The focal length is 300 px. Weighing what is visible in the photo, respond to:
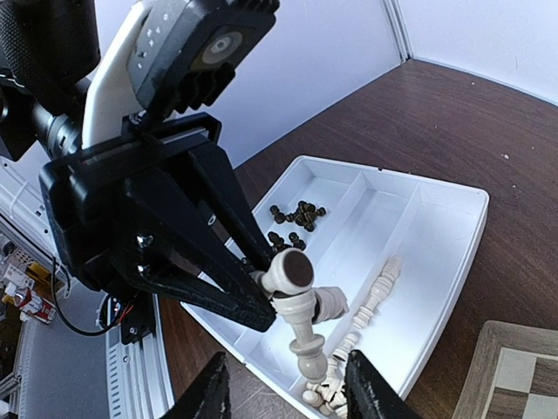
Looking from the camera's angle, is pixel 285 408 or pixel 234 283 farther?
pixel 285 408

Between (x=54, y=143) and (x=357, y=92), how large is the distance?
57.9cm

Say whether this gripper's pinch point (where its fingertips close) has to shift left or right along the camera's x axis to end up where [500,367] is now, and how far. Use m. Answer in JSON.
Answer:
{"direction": "right", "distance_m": 0.169}

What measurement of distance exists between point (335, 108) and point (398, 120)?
0.15 metres

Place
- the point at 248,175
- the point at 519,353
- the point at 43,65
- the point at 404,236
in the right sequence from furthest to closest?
the point at 248,175, the point at 404,236, the point at 519,353, the point at 43,65

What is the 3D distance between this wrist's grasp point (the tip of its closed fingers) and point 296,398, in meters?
0.16

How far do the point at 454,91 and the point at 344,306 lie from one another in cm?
49.7

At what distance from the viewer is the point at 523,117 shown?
340 millimetres

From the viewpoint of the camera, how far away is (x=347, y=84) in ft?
2.09

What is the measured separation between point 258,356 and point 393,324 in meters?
0.14

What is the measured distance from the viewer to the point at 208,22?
0.226ft

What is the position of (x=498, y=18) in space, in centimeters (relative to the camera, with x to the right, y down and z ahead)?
(37.7, -32.9, 35.0)

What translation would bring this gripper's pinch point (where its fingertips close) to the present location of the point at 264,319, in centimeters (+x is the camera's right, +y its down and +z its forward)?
(-0.9, -1.0, 2.0)

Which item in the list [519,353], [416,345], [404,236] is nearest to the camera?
[519,353]

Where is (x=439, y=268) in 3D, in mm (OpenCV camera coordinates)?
(160, 63, 270)

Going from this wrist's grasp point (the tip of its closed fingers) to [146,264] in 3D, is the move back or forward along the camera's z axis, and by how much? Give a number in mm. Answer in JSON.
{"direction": "forward", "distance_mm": 31}

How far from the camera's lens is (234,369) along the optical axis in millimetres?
294

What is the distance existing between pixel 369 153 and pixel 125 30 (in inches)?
16.13

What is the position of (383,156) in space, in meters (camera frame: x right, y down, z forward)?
(0.149, -0.074, 0.420)

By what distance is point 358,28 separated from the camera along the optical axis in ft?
1.91

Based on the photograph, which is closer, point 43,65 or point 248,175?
point 43,65

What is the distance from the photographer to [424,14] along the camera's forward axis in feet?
1.66

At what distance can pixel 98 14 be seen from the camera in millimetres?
367

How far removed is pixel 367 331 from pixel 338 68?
55.8cm

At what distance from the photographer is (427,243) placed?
0.967 ft

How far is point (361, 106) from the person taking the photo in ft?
1.77
